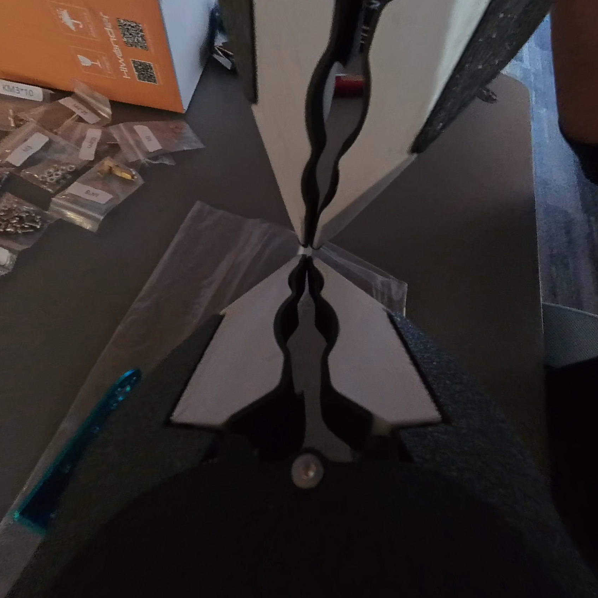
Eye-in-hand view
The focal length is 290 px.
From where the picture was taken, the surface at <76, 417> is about 15.6 centimetres away.
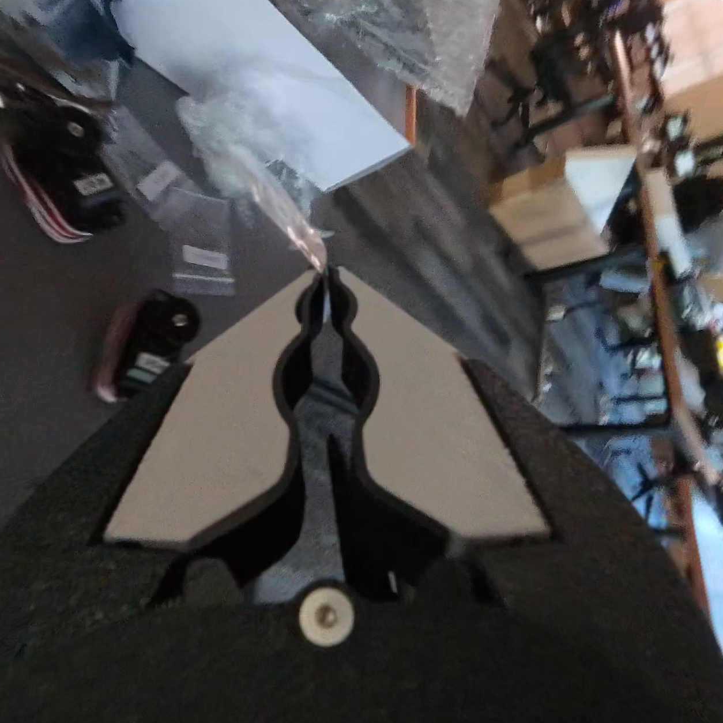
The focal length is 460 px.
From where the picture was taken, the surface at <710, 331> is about 225.6 centimetres away.
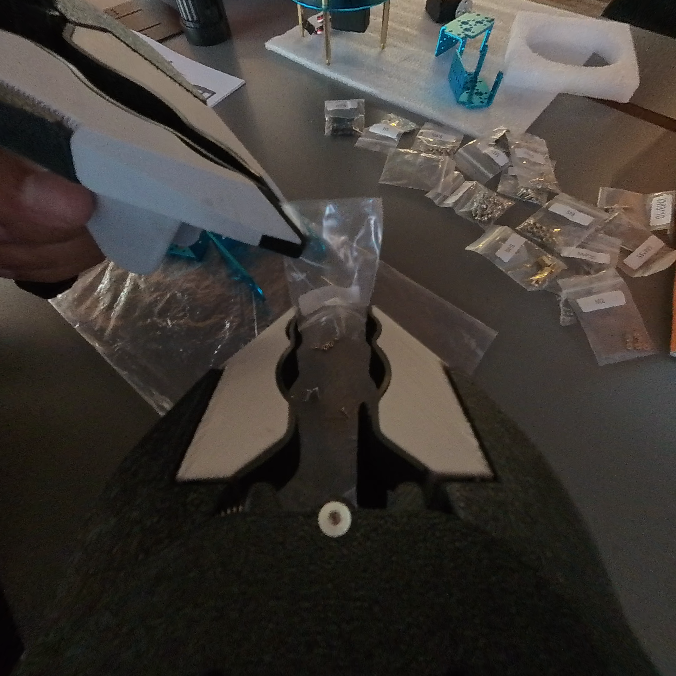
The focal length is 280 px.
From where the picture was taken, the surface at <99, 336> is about 19.4 centimetres away.
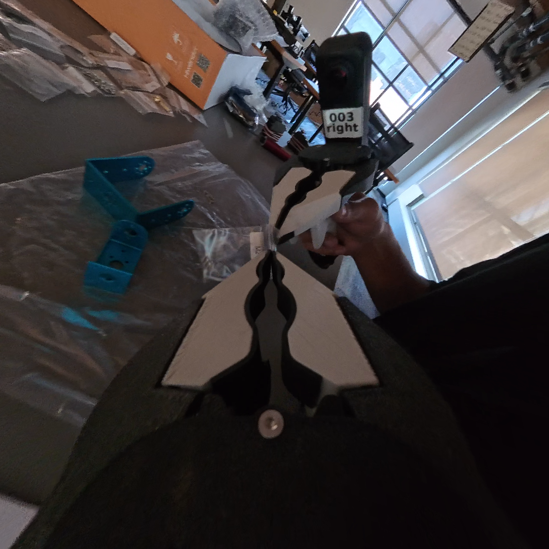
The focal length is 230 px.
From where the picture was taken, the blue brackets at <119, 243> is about 17.4 centimetres away.
